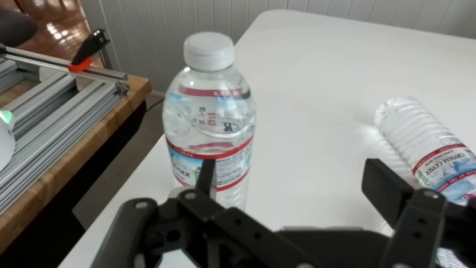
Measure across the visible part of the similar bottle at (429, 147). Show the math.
Physical span ~ 6.1 cm
Endpoints: (410, 169), (447, 129)
Apparent span = sqrt((447 - 410)**2 + (169 - 129)**2) = 54 px
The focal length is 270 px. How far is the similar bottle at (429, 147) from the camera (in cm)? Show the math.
Depth = focal length * physical span / apparent span = 270 * 6.1 / 54 = 30.5 cm
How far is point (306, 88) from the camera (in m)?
0.48
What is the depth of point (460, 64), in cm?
56.4
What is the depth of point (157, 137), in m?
1.54
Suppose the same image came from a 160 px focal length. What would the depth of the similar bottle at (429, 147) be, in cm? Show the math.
Depth = focal length * physical span / apparent span = 160 * 6.1 / 54 = 18.1 cm
